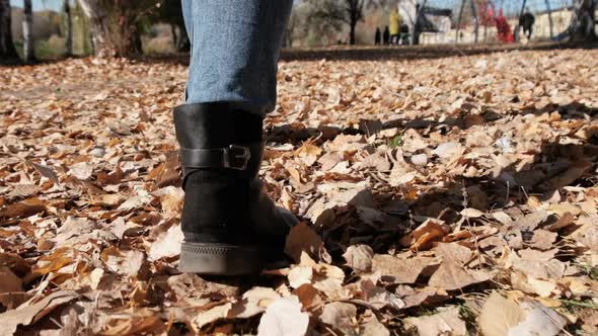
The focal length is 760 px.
(1) Planning a pinch grasp on the boot strap: how wide is it?
Solution: 2.0 centimetres
(2) I'd like to know the width of the black leather boot located at (225, 192).
Options: 15.2 centimetres | 8.4 centimetres
Solution: 8.4 centimetres
(3) How far off is the dry brown leaf located at (401, 267) from whoever took this picture?
Options: 84.6 centimetres | 50.7 centimetres | 30.4 centimetres | 141.1 centimetres
Solution: 84.6 centimetres
(4) Give me the depth of the boot strap.
Options: 80.3 centimetres | 48.7 centimetres
Solution: 80.3 centimetres
